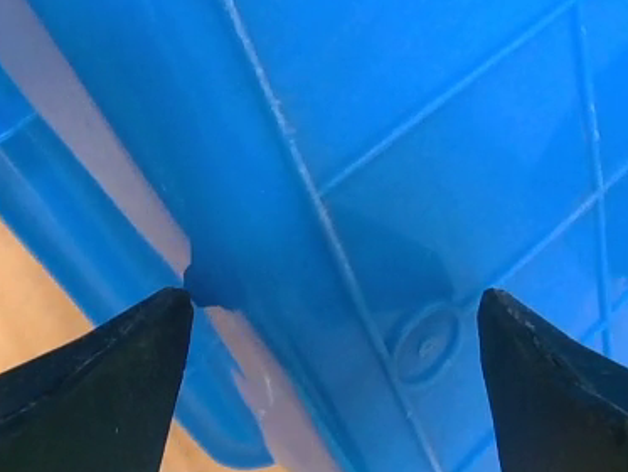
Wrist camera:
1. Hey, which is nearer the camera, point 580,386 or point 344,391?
Comparing how far point 580,386 and point 344,391 are from the camera, the nearer is point 580,386.
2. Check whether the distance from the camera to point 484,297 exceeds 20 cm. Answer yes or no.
no
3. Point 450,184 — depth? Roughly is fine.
From where the picture was taken, point 450,184 is about 14 cm away.
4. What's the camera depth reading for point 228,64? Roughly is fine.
The image puts point 228,64 at a depth of 11 cm.
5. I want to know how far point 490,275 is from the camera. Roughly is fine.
Point 490,275 has a depth from the camera of 16 cm.
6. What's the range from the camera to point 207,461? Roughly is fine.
Judging by eye, point 207,461 is 32 cm from the camera.
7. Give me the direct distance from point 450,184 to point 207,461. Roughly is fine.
The actual distance between point 450,184 and point 207,461 is close to 23 cm.
